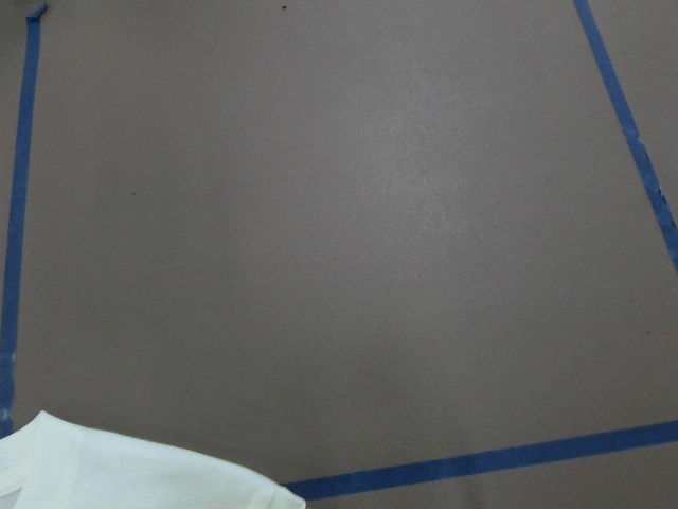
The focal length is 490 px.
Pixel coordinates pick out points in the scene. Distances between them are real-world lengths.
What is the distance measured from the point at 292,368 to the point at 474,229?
0.137 metres

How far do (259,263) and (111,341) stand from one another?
9.4cm

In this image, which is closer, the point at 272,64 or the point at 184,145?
the point at 184,145

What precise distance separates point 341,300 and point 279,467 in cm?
9.5

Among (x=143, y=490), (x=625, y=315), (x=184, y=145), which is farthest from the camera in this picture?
(x=184, y=145)

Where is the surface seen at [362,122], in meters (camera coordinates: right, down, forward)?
(0.015, -0.087, 0.328)

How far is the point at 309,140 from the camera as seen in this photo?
1.062ft

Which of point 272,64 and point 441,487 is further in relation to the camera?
point 272,64

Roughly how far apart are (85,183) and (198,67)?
11.2 cm

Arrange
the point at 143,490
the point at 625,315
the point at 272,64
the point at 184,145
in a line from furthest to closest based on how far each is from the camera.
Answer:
the point at 272,64 > the point at 184,145 > the point at 625,315 > the point at 143,490

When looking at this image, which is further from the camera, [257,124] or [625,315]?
[257,124]

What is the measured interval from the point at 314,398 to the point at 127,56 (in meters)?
0.273

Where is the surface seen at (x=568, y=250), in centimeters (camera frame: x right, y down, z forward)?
(13.7, -0.1, 29.3)

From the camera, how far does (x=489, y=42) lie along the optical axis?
346 millimetres

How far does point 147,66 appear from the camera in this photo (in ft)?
1.142

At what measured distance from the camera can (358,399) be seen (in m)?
0.267

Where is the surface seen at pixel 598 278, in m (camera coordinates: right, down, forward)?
(0.151, 0.015, 0.287)

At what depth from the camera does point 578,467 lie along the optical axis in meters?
0.254

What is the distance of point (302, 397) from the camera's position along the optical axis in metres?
0.268

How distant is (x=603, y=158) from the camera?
31.3 cm

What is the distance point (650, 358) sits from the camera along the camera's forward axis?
271 mm

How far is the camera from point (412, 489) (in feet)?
0.827

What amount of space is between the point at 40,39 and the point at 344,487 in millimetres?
371
